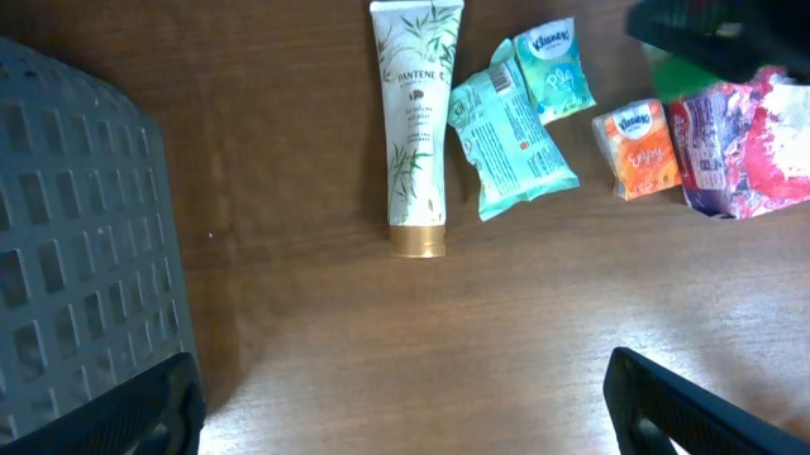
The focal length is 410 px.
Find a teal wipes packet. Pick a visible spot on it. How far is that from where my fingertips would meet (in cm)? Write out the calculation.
Where the fingertips would meet: pixel (402, 373), depth ~ 9.5 cm
Teal wipes packet: pixel (508, 144), depth ~ 32.7 cm
Forward = object depth - fingertip depth = 32.7 - 9.5 = 23.2 cm
Right of the fingertips ~ 8.2 cm
Down from the fingertips ~ -10.0 cm
Distance = sqrt(forward**2 + right**2 + down**2) = sqrt(23.2**2 + 8.2**2 + (-10.0)**2) = 26.6 cm
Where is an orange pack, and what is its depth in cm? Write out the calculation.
Pixel: (630, 130)
Opposite edges: (625, 108), (651, 193)
Size in pixels = sqrt((651 - 625)**2 + (193 - 108)**2) = 89 px
True size ~ 7.4 cm
Distance = focal length * true size / size in pixels = 410 * 7.4 / 89 = 34.1 cm
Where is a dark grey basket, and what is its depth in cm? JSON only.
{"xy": [94, 303], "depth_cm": 24.3}
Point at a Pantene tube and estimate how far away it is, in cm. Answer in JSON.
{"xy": [414, 24], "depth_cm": 32.9}
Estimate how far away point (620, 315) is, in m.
0.391
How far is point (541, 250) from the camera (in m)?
0.381
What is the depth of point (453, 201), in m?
0.374
